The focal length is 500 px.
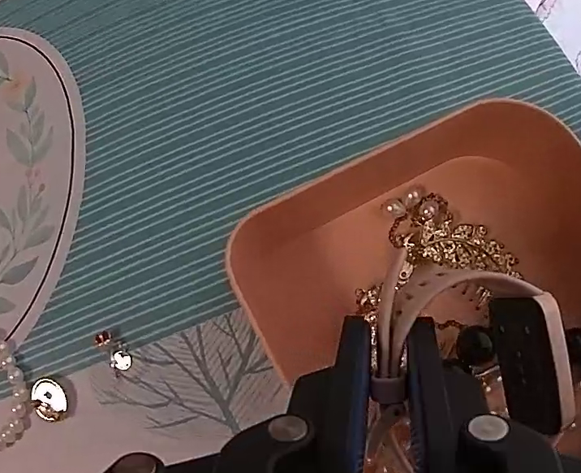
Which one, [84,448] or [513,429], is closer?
[513,429]

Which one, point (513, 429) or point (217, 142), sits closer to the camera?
point (513, 429)

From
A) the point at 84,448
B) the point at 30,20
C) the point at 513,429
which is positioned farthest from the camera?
the point at 30,20

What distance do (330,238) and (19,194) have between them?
154 millimetres

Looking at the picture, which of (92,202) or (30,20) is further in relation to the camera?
(30,20)

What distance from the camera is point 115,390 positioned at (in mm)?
193

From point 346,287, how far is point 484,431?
0.119 m

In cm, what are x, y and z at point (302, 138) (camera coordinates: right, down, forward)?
(0.5, -4.2, 21.3)

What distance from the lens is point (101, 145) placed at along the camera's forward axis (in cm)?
22.1

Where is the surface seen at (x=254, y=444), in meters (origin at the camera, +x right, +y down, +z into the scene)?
(-0.007, 0.034, 0.078)

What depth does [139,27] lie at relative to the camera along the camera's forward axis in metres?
0.237

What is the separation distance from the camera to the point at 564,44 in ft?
1.052

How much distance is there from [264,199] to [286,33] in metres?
0.085

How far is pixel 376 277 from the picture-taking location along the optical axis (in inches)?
7.55

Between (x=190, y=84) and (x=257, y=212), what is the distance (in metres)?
0.100

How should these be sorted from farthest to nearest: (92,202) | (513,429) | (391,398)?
(92,202), (391,398), (513,429)

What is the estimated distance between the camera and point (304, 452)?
78mm

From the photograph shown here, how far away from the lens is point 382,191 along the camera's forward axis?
196 mm

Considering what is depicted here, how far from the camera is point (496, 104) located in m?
0.162

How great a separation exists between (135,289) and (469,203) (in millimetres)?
144

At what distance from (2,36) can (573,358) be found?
0.340 m

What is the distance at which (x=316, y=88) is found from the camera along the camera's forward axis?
21.8 cm

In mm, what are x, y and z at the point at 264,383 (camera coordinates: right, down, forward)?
(-11, 57, 189)
